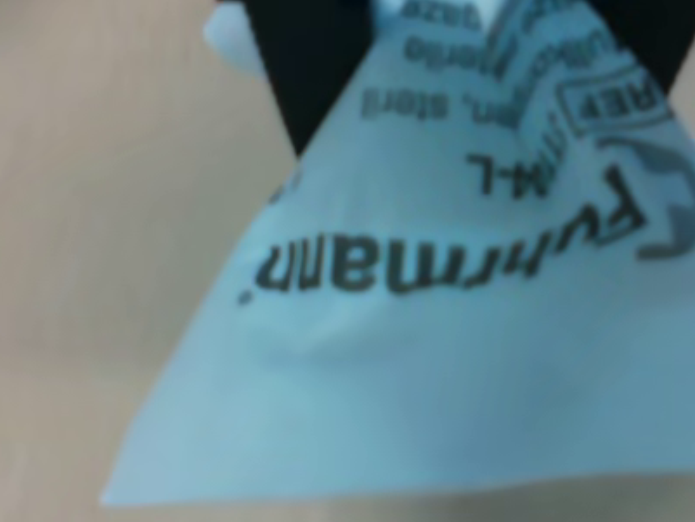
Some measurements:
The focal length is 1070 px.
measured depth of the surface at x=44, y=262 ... 203 millimetres
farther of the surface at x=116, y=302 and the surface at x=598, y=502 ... the surface at x=116, y=302
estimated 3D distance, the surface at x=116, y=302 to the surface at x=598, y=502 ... 91 millimetres
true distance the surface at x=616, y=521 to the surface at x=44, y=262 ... 113 millimetres
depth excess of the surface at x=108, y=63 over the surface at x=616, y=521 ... 77 millimetres
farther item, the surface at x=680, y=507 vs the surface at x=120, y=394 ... the surface at x=120, y=394
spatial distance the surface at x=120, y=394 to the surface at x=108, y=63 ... 82 millimetres
